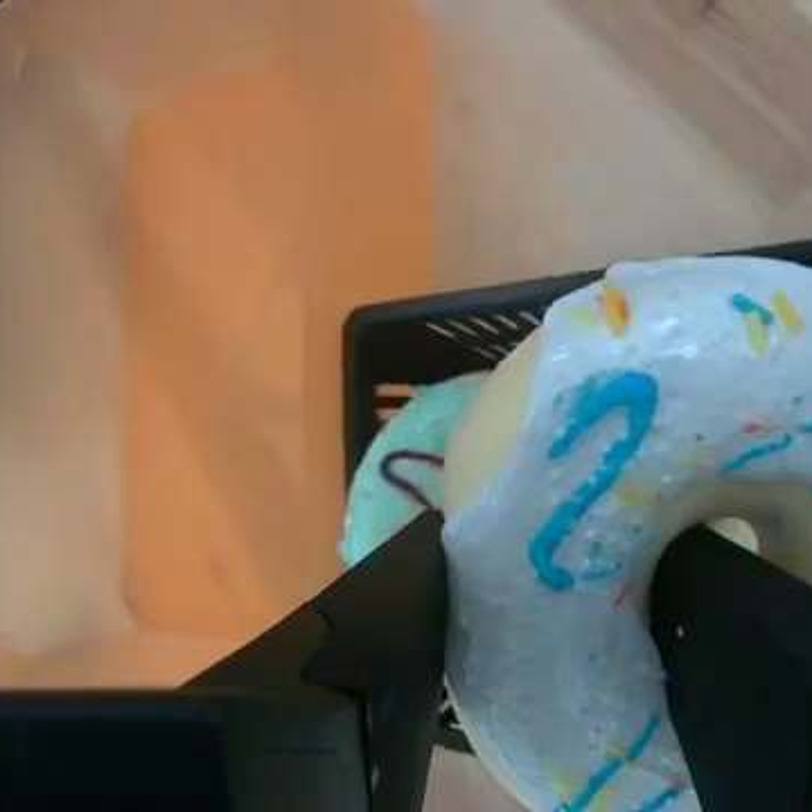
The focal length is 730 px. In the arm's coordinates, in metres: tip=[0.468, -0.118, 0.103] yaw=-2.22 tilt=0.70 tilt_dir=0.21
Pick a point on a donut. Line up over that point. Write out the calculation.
Donut: at (729, 483)
Spot straight below the gripper: (552, 540)
Error right in the picture: about 0.028 m
Error up in the picture: about 0.009 m
Picture right, in the arm's axes = (cos(yaw), sin(yaw)) = (cos(-2.22), sin(-2.22)) = (-0.605, -0.797)
Picture up, in the arm's axes = (-sin(yaw), cos(yaw)) = (0.797, -0.605)
Move = error right * picture right + error up * picture up = 0.028 * (-0.605, -0.797) + 0.009 * (0.797, -0.605) = (-0.010, -0.028) m
Target = tip + move = (0.468, -0.118) + (-0.010, -0.028) = (0.458, -0.146) m
Length of the move = sqrt((-0.010)^2 + (-0.028)^2) = 0.030 m
Lined up before the move (within 0.02 m)? 0.030 >= 0.02, so no
